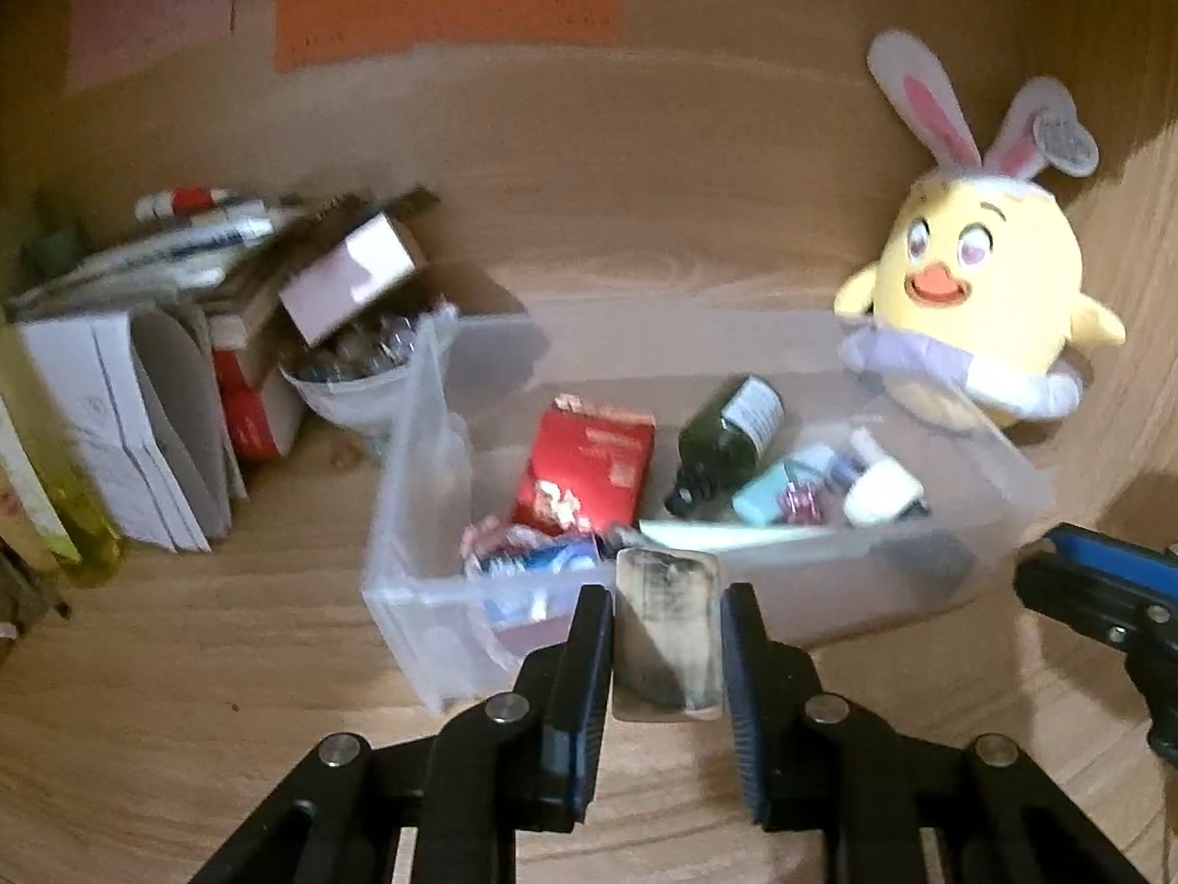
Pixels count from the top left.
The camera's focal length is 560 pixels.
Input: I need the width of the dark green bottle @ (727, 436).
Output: 4.1 cm
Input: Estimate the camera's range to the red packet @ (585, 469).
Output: 26.0 cm
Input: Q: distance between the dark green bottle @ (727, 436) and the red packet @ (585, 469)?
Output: 6.8 cm
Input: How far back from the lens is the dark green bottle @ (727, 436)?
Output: 26.6 cm
